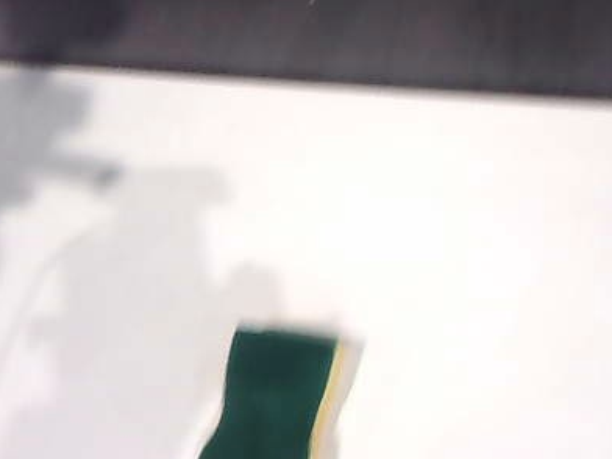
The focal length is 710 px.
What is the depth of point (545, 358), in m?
0.450
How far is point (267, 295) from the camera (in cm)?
50.2
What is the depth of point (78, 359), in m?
0.507
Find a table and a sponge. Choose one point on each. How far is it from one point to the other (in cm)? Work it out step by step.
Table: at (572, 317), depth ≈ 45.7 cm
Sponge: at (272, 414), depth ≈ 44.2 cm
Difference in the image plane ≈ 19.9 cm
Depth difference = 45.7 - 44.2 = 1.5 cm
Distance = sqrt(difference in the image plane^2 + depth difference^2) = sqrt(19.9^2 + 1.5^2) = 20.0 cm
